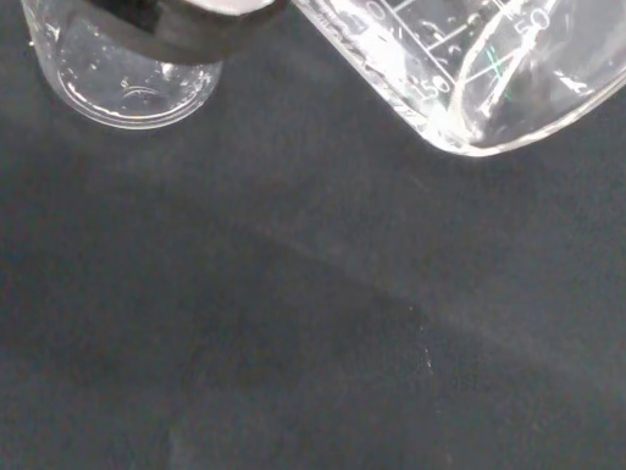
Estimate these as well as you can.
viewer distance to the spot at [4, 271]:
23.7 cm
sensor-to-spot at [132, 442] distance:
23.0 cm
Euclidean distance the spot at [92, 144] to the spot at [253, 84]:
6.2 cm
estimated depth of the spot at [253, 84]:
27.7 cm
distance from camera to the spot at [594, 401]:
26.7 cm
